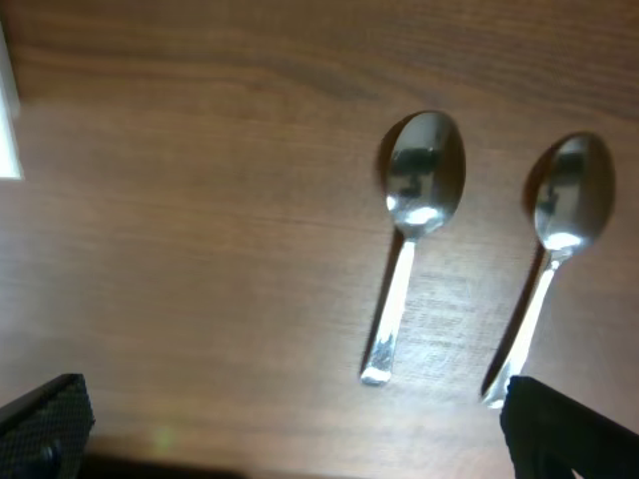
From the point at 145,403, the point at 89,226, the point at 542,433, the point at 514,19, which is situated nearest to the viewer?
the point at 542,433

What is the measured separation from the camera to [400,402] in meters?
0.32

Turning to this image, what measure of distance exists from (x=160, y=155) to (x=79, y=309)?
0.13 m

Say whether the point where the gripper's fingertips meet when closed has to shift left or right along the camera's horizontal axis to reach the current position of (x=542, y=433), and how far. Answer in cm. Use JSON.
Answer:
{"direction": "right", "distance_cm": 4.8}

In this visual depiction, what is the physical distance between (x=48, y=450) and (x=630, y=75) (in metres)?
0.28

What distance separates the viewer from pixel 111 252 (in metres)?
0.27

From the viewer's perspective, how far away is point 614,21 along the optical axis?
21.4 cm

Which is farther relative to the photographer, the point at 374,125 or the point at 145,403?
the point at 145,403

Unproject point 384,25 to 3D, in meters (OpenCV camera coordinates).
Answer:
(0.031, -0.105, 0.213)

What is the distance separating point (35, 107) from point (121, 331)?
15.4cm

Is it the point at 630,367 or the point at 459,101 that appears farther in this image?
the point at 630,367

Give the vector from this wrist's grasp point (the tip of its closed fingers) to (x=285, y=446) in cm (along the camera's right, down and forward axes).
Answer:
(-2.1, 12.8, 24.2)

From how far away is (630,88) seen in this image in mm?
227

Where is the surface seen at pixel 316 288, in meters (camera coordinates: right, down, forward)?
(-0.003, 0.031, 0.277)

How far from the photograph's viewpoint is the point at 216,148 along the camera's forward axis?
0.24m

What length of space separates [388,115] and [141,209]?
15.2 cm

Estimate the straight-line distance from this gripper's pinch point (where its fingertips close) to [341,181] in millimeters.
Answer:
167

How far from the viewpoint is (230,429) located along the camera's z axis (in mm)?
330

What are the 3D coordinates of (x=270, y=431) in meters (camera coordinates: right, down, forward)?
(-0.038, 0.148, 0.330)

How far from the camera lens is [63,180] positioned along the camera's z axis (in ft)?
0.80

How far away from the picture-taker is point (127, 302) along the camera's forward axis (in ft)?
0.92

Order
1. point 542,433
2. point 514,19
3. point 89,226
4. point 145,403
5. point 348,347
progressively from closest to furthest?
point 542,433
point 514,19
point 89,226
point 348,347
point 145,403

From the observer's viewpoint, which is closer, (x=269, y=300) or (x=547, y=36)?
(x=547, y=36)

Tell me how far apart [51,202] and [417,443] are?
308 millimetres

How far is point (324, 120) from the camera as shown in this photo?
0.761ft

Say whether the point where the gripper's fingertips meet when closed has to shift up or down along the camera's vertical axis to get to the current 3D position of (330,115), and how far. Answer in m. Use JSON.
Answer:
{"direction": "up", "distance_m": 0.101}

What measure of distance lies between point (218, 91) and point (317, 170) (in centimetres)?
6.8
